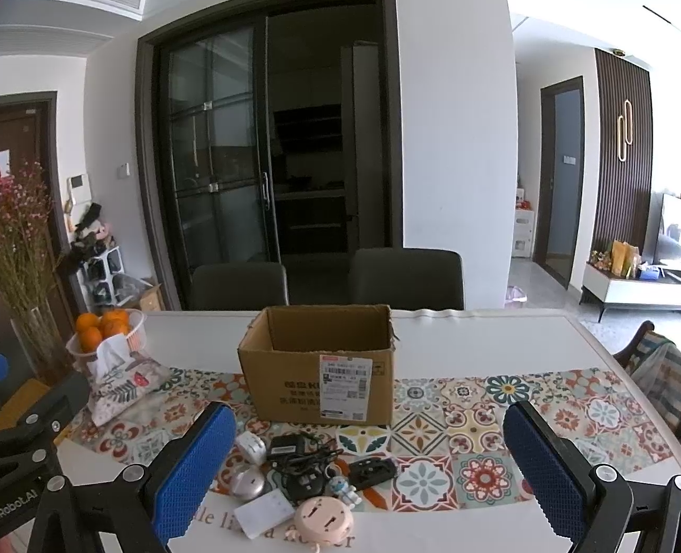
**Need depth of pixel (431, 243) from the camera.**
1639 mm

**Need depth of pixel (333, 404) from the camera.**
482 mm

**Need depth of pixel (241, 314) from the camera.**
932 mm

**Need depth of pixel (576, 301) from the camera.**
2385 mm

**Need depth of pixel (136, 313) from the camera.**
835 mm

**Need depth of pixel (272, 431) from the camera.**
495 mm

